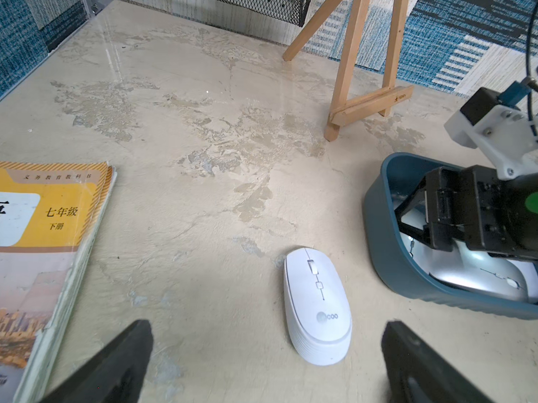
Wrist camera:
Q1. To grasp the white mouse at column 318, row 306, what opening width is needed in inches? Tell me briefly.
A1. Just about 2.3 inches.

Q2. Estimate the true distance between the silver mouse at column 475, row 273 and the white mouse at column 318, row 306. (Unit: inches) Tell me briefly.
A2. 7.7 inches

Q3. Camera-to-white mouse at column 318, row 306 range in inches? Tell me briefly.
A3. Roughly 8.3 inches.

